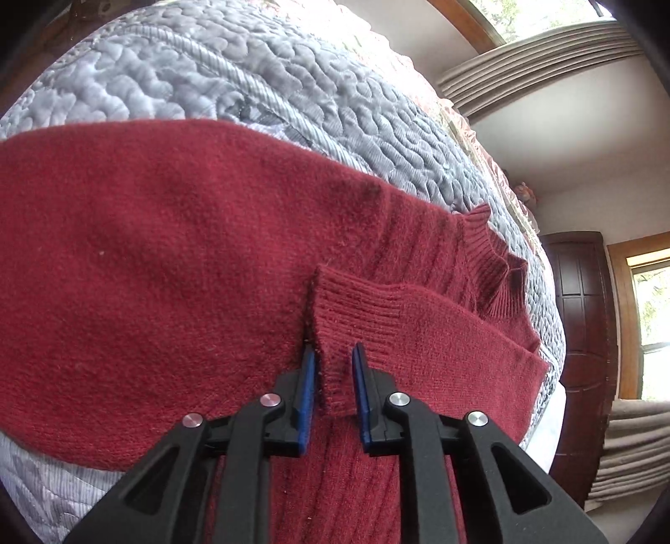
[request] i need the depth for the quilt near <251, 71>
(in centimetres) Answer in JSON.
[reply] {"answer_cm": 12.5}
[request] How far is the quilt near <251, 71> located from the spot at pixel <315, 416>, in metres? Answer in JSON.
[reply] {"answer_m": 0.224}
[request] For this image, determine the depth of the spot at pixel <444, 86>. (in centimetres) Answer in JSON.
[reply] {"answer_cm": 103.4}
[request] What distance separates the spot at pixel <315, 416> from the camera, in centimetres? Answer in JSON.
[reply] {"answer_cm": 12.5}
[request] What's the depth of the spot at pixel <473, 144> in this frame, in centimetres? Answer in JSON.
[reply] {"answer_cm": 88.9}
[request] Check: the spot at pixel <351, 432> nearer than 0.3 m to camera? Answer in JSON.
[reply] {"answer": true}
